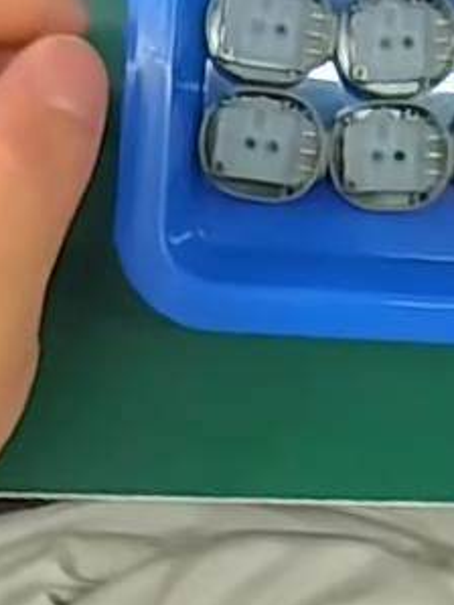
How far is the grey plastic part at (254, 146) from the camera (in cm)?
25.9
